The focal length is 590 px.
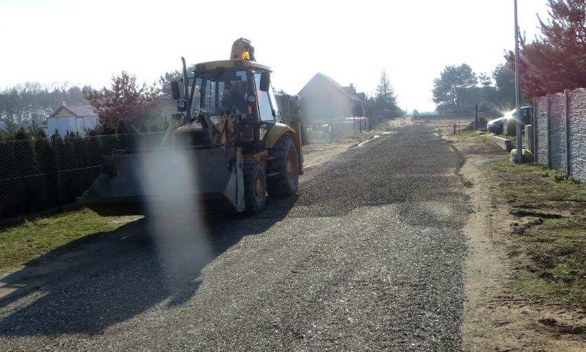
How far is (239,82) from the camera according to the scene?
12602 mm

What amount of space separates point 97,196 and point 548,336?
774 centimetres

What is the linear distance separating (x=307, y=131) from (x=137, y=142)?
31485 millimetres

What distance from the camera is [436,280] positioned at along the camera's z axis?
6.61 metres

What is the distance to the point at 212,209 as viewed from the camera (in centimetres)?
1031

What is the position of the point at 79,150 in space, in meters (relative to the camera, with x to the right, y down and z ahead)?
(-5.54, -0.65, 15.43)

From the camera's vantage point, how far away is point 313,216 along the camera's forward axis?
11102mm

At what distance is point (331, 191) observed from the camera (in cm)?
1426

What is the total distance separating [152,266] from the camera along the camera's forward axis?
26.4 ft

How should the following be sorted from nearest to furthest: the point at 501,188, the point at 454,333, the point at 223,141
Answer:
the point at 454,333 < the point at 223,141 < the point at 501,188

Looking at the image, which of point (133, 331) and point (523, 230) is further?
point (523, 230)

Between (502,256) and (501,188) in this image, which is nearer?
(502,256)

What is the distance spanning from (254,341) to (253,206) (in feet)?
20.7

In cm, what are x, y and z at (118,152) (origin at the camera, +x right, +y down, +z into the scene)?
(-322, -44, 1099)

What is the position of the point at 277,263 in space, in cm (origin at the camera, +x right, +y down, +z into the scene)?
(-20, 114, 770)

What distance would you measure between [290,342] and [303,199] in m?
8.45

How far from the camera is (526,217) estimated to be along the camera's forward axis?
10.1 metres

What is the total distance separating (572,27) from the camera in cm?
1906

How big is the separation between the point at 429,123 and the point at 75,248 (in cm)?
7003

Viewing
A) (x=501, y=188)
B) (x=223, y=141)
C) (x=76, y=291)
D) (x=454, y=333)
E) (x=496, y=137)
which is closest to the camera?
(x=454, y=333)

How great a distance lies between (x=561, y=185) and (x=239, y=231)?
7759mm

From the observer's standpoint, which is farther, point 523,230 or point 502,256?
point 523,230

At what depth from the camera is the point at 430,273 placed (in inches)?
271
